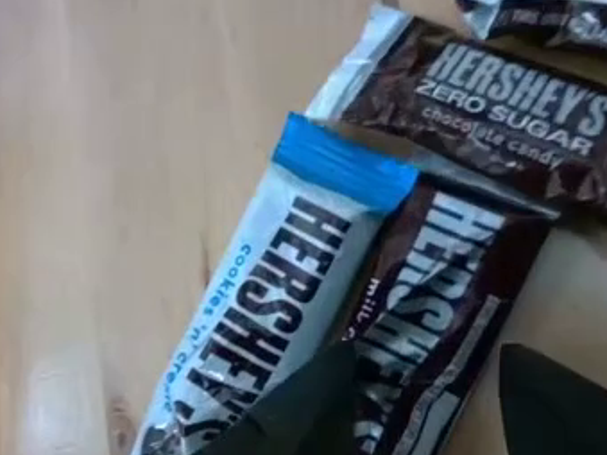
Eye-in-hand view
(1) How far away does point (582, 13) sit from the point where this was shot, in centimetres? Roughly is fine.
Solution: Roughly 10 centimetres.
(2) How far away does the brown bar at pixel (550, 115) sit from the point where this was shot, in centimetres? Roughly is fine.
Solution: Roughly 10 centimetres.
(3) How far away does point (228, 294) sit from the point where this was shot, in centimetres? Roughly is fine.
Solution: Roughly 11 centimetres.
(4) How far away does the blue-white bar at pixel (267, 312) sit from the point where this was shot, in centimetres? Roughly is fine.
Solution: Roughly 11 centimetres.
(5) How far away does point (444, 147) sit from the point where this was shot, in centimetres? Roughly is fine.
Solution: Roughly 11 centimetres.
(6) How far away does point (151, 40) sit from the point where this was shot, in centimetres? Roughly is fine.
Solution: Roughly 15 centimetres.
